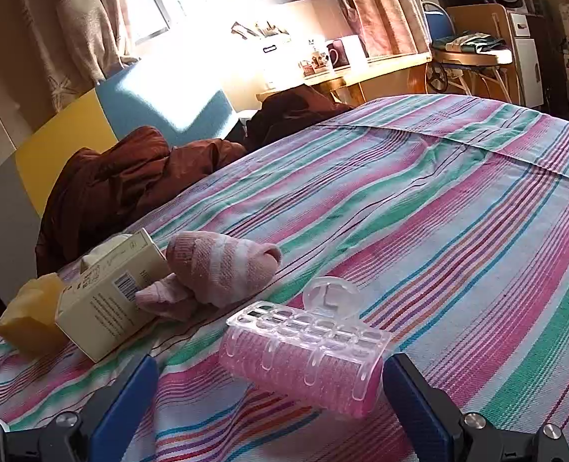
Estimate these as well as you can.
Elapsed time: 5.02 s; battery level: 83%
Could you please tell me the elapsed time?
5.02 s
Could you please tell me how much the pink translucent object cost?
Sorry, the photo can't show that.
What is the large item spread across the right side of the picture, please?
A striped, multicoloured cloth.
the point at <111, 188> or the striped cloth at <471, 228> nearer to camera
The striped cloth.
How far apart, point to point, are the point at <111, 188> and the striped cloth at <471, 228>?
16.7 in.
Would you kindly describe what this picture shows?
A pink translucent object sits between dark gripper fingers on a striped cloth, with a pinkish fabric bundle, a pale box, a yellowish item and dark brown fabric nearby, and a shelf and a chair in the background.
